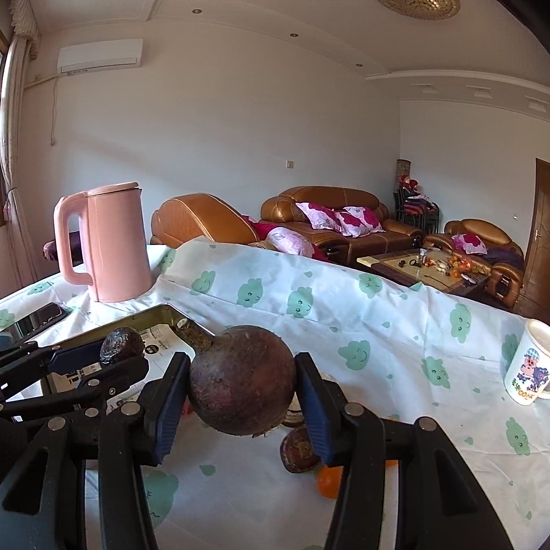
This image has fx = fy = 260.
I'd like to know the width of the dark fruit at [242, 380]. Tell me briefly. 1.7 in or so.
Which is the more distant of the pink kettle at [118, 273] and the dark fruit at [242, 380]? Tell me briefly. The pink kettle, it's more distant.
